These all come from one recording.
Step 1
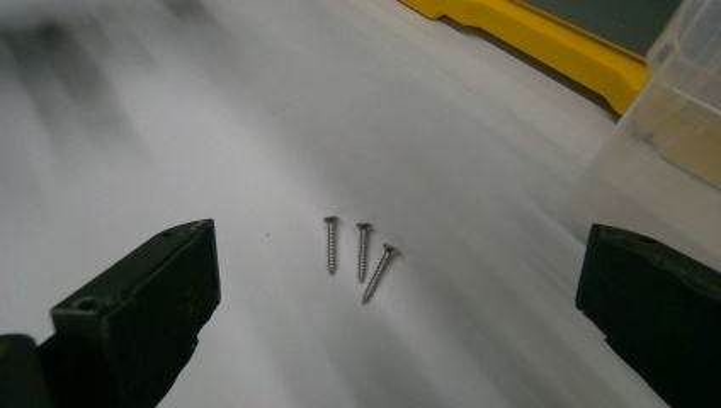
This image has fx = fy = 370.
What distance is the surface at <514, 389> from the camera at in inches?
4.9
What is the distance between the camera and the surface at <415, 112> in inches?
7.4
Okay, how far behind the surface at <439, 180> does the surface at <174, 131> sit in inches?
1.3
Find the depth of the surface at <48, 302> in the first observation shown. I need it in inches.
6.2
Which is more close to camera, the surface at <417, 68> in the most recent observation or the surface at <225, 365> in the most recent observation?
surface at <225, 365> in the most recent observation
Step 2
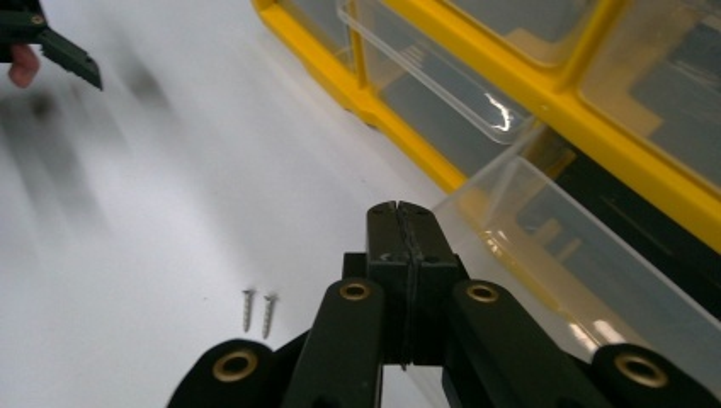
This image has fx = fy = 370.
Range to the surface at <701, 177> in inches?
4.1
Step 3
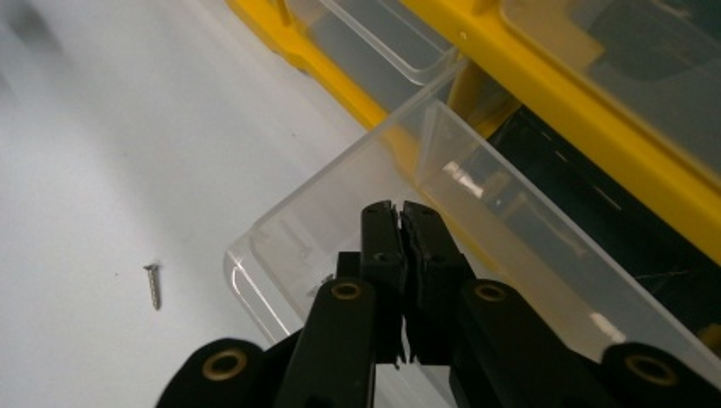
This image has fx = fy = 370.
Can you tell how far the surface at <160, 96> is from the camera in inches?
9.3
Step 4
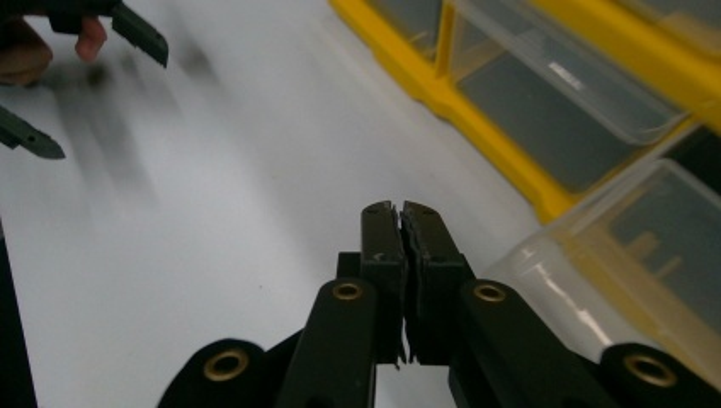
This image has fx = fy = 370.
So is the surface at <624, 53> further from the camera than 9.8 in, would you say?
no
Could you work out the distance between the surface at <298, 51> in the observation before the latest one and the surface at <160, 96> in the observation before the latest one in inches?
3.9
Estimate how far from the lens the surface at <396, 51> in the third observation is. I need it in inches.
4.8
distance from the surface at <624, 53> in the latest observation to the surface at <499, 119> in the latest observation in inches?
3.5
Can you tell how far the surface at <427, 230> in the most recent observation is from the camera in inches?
3.5
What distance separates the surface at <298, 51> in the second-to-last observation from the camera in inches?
8.3
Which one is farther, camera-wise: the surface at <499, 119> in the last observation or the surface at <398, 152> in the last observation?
surface at <398, 152> in the last observation
